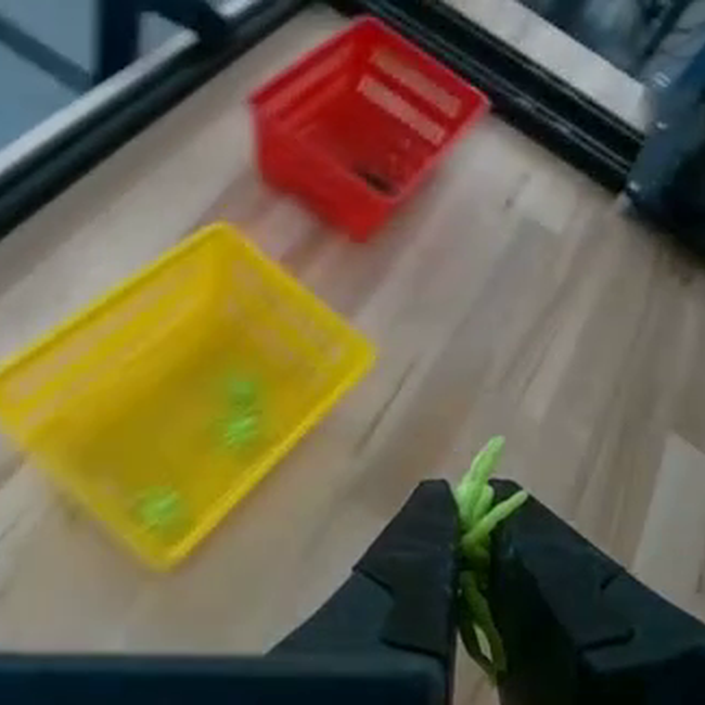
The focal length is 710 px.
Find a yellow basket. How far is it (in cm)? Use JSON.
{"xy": [174, 391], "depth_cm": 37.4}
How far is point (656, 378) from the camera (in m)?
0.509
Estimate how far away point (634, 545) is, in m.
0.432
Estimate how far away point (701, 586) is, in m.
0.434
